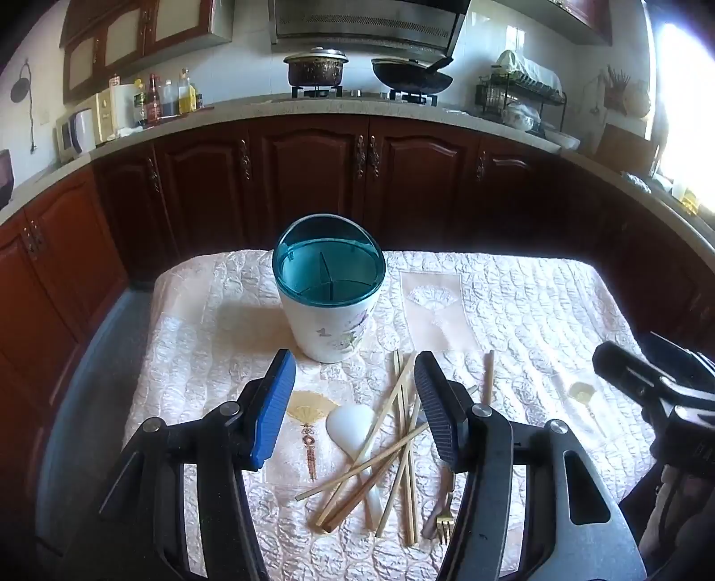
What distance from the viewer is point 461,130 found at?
0.781 metres

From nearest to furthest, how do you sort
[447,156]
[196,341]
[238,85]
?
[196,341], [447,156], [238,85]

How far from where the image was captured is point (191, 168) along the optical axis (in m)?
0.808

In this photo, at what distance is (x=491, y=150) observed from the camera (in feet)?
2.701

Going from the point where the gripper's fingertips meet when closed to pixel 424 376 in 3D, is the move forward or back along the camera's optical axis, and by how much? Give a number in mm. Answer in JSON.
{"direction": "back", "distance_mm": 25}

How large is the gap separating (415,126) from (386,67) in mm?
324

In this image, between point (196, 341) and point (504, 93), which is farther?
point (504, 93)

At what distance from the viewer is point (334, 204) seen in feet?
3.152

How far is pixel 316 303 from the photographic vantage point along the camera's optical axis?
25.4 cm

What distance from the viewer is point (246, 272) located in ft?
1.284

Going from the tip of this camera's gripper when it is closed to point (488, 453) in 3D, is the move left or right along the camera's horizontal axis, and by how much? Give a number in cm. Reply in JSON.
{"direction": "right", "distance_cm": 3.6}

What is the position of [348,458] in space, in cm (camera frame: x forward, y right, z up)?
(24.0, -0.5, -16.5)

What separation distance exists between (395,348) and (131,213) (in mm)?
1215

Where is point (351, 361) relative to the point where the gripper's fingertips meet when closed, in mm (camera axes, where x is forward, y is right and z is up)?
(210, -2, -52)

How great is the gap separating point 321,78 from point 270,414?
3.622 ft

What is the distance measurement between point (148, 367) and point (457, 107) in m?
1.596

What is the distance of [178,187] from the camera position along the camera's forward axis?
84.5 centimetres

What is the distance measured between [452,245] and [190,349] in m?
1.040

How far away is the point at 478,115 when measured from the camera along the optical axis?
1022 mm

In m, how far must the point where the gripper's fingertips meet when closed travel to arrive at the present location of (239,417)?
0.066

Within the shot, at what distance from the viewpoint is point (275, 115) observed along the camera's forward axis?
2.390 feet

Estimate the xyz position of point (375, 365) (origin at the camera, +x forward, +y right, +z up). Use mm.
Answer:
(334, 27, -91)

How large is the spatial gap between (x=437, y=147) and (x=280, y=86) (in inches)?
34.68

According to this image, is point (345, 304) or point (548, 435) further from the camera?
point (345, 304)

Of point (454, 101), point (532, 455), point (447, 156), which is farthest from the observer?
point (454, 101)

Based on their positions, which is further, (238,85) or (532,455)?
(238,85)

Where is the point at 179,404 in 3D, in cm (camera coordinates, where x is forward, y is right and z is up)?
(25.5, -20.2, -13.0)
